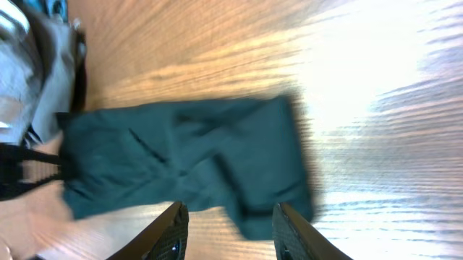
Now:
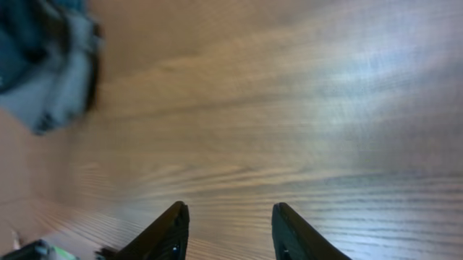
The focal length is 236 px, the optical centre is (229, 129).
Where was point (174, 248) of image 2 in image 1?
on the gripper
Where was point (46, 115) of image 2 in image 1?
[30, 129]
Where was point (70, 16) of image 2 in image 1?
[50, 23]
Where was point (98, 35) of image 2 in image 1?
[80, 41]
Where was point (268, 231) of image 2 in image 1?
[273, 259]
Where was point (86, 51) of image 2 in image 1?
[68, 59]
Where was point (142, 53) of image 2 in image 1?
[128, 60]
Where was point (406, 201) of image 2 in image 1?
[440, 232]
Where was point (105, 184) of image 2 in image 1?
hidden
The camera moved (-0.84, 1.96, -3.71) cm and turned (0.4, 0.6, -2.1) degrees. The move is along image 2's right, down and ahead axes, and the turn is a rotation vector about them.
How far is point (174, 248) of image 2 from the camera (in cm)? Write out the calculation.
In image 1: it moves with the camera, so can't triangulate
Estimated depth ≈ 7.9 cm
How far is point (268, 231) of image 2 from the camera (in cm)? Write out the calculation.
In image 1: (273, 259)
Lens distortion: small
Without the rotation = (273, 259) rotated by (-0.4, -0.6, 2.1) degrees = (266, 262)
Parallax in y = 262 − 231 = 31 px
Pixels from centre = 262 − 129 = 133 px
Depth = (focal length × move down − pixels from centre × move ahead) ÷ parallax = (236 × 1.96 − 133 × (-3.71)) ÷ 31 = (462.56 − (-493.43)) ÷ 31 = 955.99 ÷ 31 = 30.8 cm
